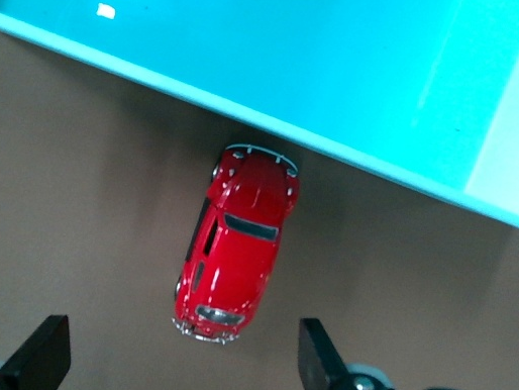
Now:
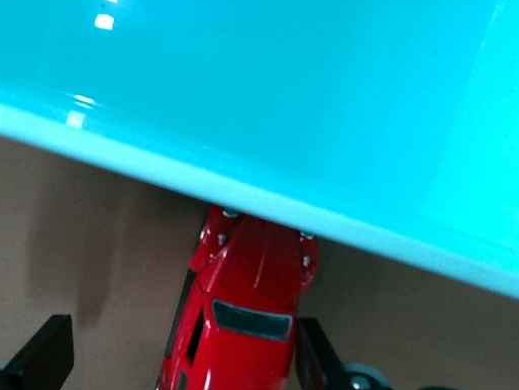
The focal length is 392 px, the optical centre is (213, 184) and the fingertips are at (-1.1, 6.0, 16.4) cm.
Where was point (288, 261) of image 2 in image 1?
[277, 190]
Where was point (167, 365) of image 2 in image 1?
[187, 266]
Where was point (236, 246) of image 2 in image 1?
[242, 177]
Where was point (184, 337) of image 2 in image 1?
[201, 241]
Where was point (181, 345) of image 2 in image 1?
[199, 246]
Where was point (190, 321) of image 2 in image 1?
[206, 230]
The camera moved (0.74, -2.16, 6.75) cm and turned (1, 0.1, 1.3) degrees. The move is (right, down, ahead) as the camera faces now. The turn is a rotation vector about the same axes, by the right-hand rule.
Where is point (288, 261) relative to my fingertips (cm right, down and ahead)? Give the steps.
Same point in image 1: (277, 190)
Lens distortion: small
Corrected for the turn = (277, 190) rotated by (-1, -0.1, -1.3) degrees = (277, 195)
Disparity in y = 195 − 261 = -66 px
Pixels from centre = 195 − 184 = 11 px
Depth = (focal length × move down − pixels from centre × move ahead) / disparity = (392 × (-2.16) − 11 × 6.75) / (-66) = (-846.72 − 74.25) / (-66) = -920.97 / (-66) = 14.0 cm
Right of the camera = (x − centre x) × depth / focal length = (288 − 213) × 14.0 / 392 = 2.7 cm
Down from the camera = (y − centre y) × depth / focal length = (261 − 184) × 14.0 / 392 = 2.8 cm
From the fingertips = (right, down, depth) − fingertips = (2.7, 2.8, 14.0) − (-1.1, 6.0, 16.4) = (3.8, -3.2, -2.4) cm
If I closed now, would that point be between the fingertips? no
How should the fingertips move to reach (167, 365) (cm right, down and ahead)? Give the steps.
Same point in image 1: (187, 266)
Lens distortion: small
Corrected for the turn = (187, 266) rotated by (-1, -0.1, -1.3) degrees = (188, 274)
Disparity in y = 274 − 365 = -91 px
Pixels from centre = 274 − 184 = 90 px
Depth = (focal length × move down − pixels from centre × move ahead) / disparity = (392 × (-2.16) − 90 × 6.75) / (-91) = (-846.72 − 607.5) / (-91) = -1454.22 / (-91) = 16.0 cm
Right of the camera = (x − centre x) × depth / focal length = (167 − 213) × 16.0 / 392 = -1.9 cm
Down from the camera = (y − centre y) × depth / focal length = (365 − 184) × 16.0 / 392 = 7.4 cm
From the fingertips = (right, down, depth) − fingertips = (-1.9, 7.4, 16.0) − (-1.1, 6.0, 16.4) = (-0.8, 1.4, -0.4) cm
If I closed now, would that point be between the fingertips? maybe
